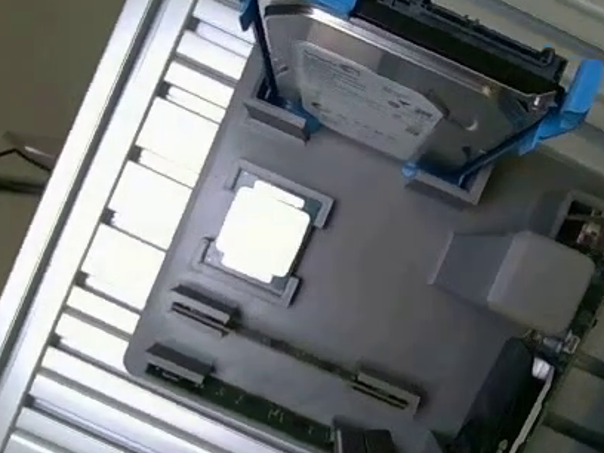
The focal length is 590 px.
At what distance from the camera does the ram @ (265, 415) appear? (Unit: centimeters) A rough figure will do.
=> 32 cm
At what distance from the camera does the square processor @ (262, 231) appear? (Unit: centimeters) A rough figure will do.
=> 31 cm
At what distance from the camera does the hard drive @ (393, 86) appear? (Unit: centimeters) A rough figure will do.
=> 21 cm
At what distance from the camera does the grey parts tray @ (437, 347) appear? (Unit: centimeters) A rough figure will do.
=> 33 cm
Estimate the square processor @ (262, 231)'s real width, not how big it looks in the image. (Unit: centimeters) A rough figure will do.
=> 4 cm
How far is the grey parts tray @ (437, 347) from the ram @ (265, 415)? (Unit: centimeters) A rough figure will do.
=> 10 cm
